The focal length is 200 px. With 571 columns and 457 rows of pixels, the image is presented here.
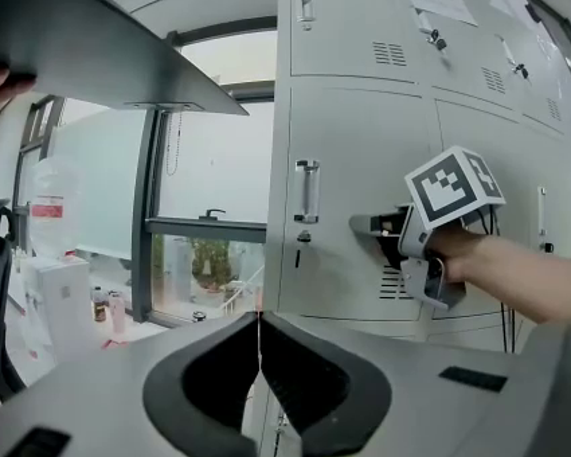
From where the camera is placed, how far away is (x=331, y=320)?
13.88 inches

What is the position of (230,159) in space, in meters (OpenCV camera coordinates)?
(-0.315, -0.403, 1.103)

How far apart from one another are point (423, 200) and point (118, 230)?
167.9cm

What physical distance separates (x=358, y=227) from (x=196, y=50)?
5.882 ft

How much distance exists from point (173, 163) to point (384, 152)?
48.83 inches

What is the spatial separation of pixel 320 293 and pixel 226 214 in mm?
890

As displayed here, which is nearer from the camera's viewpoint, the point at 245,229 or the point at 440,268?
the point at 440,268

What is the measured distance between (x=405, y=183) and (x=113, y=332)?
5.067 ft

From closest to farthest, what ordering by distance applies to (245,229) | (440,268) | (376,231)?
(440,268) → (376,231) → (245,229)

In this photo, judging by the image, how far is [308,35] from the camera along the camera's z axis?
0.34m

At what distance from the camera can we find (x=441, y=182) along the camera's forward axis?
6.98 inches

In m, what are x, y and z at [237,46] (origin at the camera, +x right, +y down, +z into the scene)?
(-0.308, -1.307, 1.107)

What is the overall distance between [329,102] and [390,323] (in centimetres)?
41.9

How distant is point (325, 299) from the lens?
0.35m

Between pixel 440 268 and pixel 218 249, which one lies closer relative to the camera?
pixel 440 268

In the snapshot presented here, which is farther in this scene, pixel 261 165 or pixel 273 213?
pixel 261 165

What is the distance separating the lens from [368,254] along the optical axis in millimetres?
343

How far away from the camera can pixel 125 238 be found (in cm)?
118.5

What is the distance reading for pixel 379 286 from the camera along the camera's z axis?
34.3 centimetres

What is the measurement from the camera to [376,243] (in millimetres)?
342

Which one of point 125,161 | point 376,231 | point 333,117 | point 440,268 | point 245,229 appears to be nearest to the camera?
point 440,268

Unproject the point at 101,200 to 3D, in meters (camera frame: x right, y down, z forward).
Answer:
(-1.438, -0.200, 1.205)

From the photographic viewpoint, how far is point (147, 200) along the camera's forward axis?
44.24 inches
